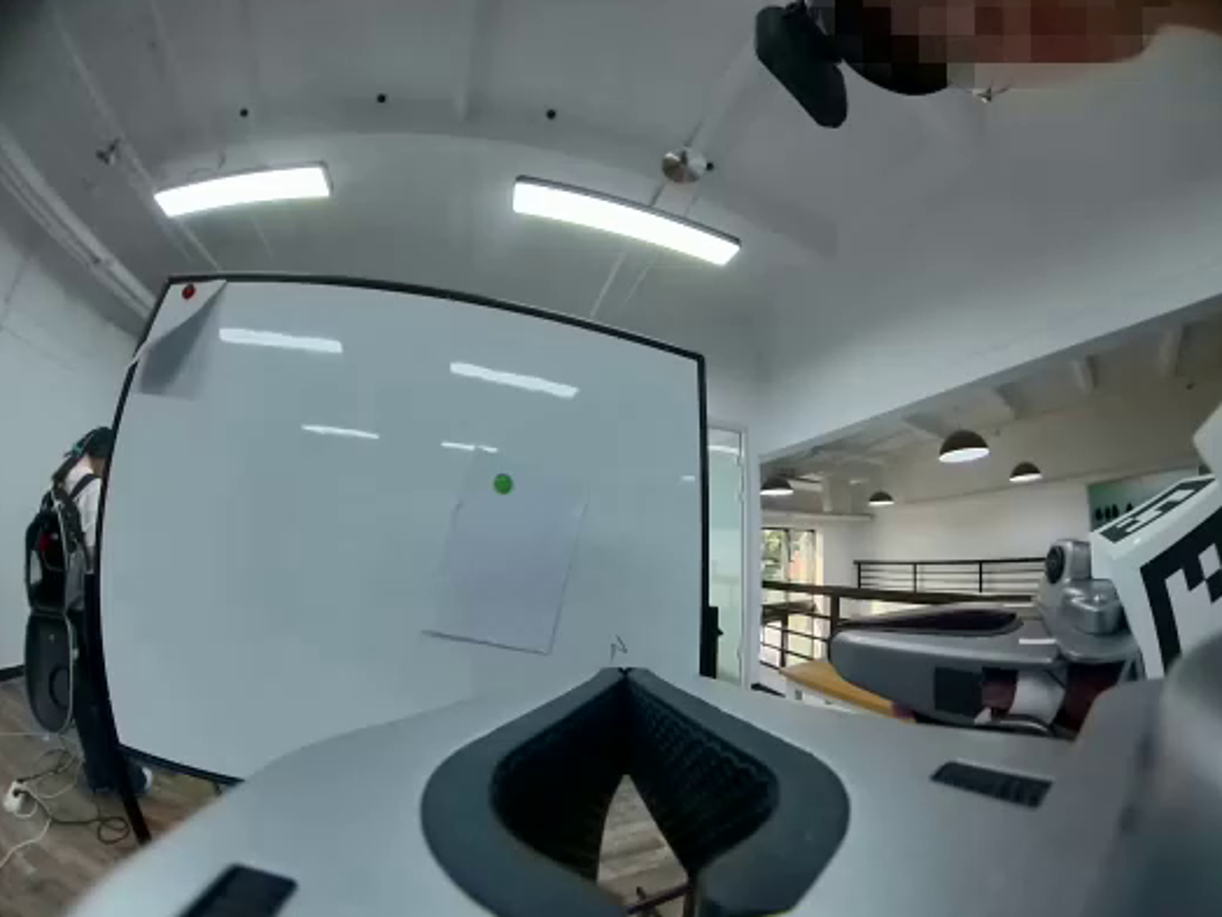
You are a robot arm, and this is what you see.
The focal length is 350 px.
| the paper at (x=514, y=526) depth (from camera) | 56 centimeters |
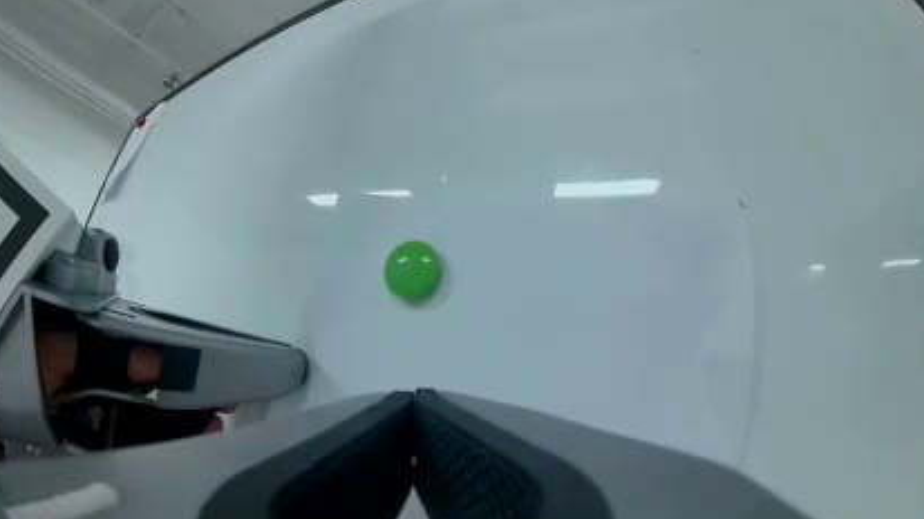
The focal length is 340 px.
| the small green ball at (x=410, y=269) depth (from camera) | 16 centimeters |
